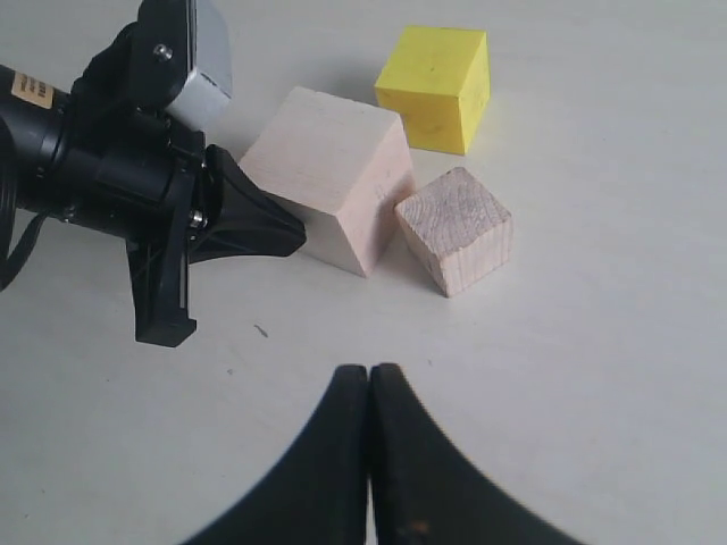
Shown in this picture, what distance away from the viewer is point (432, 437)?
8.6cm

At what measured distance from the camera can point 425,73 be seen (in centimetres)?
37.3

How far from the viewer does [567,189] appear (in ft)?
1.219

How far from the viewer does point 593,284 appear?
0.335 metres

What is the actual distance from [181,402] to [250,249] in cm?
11.4

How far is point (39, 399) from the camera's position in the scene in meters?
0.392

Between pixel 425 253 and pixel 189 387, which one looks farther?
pixel 189 387

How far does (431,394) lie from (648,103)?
0.250 metres

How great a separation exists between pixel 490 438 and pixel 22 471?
0.300m

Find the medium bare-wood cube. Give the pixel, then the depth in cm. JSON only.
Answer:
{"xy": [458, 228], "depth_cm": 31.9}

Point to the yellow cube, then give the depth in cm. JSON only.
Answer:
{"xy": [436, 84], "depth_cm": 36.5}

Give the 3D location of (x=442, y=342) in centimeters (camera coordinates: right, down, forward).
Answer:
(4.9, 5.6, 34.0)

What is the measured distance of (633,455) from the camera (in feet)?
0.938

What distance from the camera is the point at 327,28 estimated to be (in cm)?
51.6

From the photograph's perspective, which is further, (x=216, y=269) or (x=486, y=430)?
(x=216, y=269)

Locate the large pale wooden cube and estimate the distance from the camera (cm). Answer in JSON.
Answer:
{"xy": [331, 170], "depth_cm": 32.4}

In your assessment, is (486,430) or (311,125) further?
(311,125)

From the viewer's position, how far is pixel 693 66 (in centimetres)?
39.6

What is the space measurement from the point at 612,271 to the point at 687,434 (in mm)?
96

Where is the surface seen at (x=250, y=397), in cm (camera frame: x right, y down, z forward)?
(-7.0, 9.3, 35.3)
